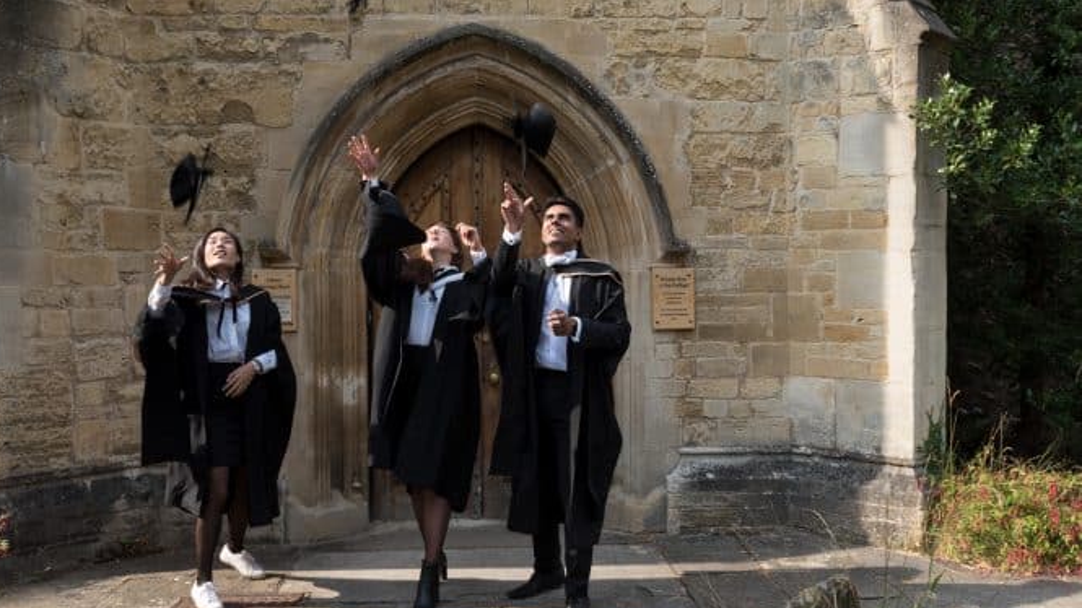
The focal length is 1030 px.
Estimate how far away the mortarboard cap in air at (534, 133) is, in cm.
539.8
